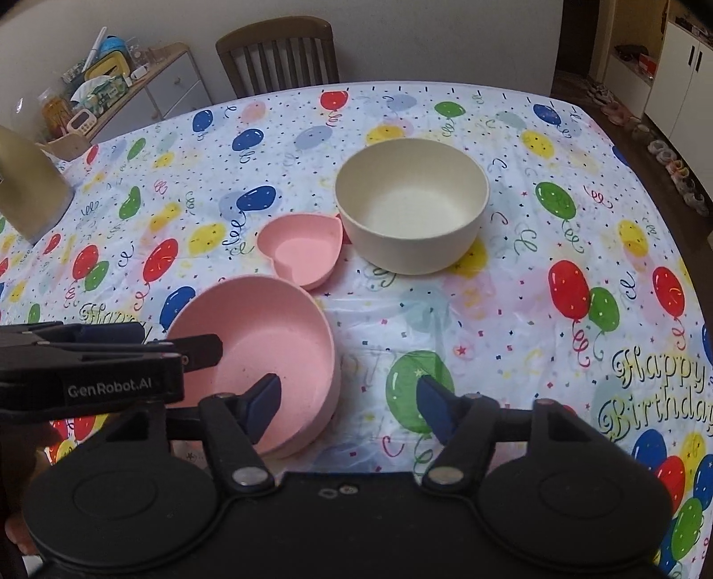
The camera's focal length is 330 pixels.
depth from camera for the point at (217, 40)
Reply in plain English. In camera coordinates, the point at (217, 40) has a depth of 32.3 in.
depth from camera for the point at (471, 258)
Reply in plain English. In camera coordinates, the point at (471, 258) has a depth of 9.7 in.
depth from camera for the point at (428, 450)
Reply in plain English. In camera coordinates, the point at (428, 450) has a depth of 7.3 in.
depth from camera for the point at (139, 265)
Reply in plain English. In camera coordinates, the point at (139, 265) has a depth of 11.8 in.
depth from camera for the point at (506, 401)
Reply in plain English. In camera coordinates, the point at (506, 401) has a depth of 7.6 in.
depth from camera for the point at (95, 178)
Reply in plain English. In camera coordinates, the point at (95, 178) has a depth of 17.3 in.
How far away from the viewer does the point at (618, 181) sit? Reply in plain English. From where the picture was taken, the point at (618, 181) is about 10.7 in away.
